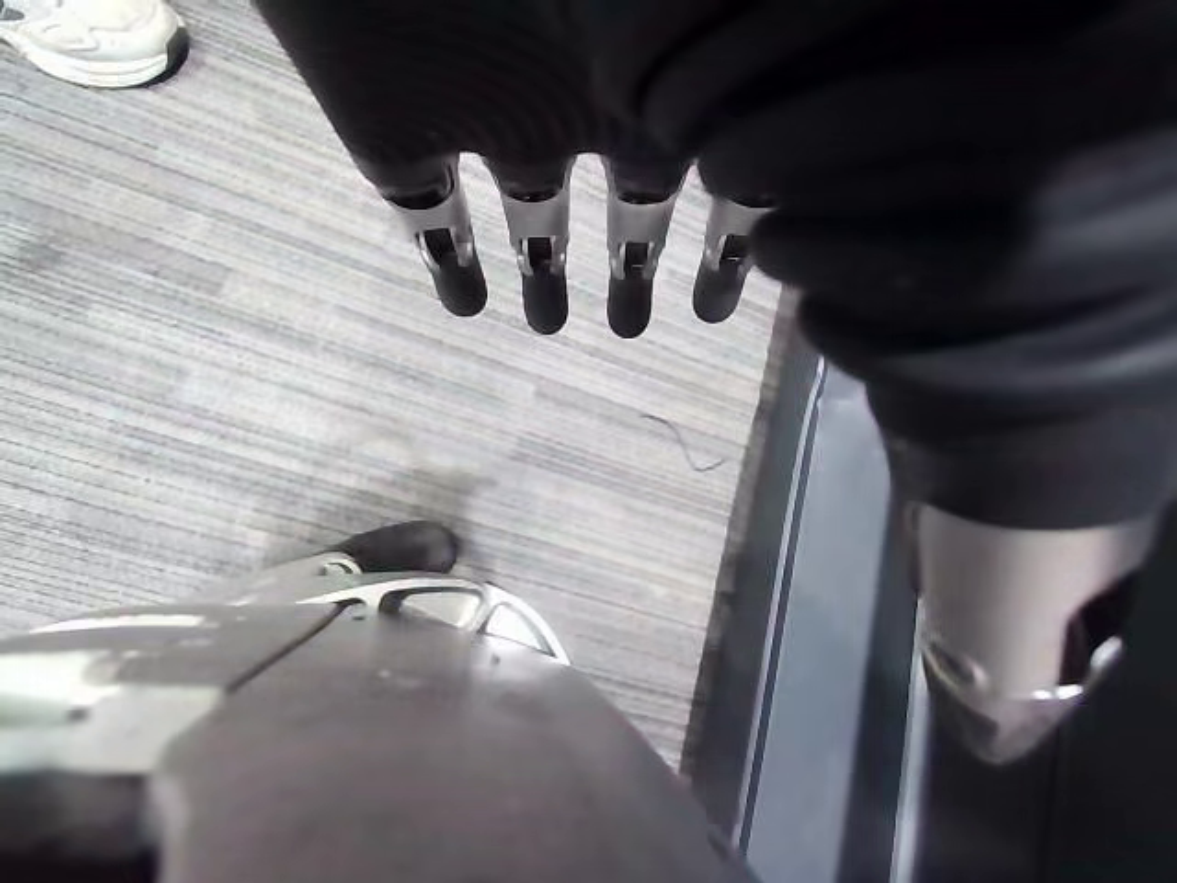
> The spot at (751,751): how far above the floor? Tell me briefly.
It's 103 mm up.
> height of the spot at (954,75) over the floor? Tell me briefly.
Its height is 554 mm.
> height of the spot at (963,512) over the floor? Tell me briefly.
Its height is 527 mm.
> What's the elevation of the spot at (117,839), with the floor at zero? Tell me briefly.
Its height is 497 mm.
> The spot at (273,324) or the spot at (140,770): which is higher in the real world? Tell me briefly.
The spot at (140,770) is higher.
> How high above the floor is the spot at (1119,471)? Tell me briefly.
It's 541 mm up.
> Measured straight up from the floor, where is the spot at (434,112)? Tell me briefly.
It's 509 mm up.
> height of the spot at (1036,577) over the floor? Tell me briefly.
It's 528 mm up.
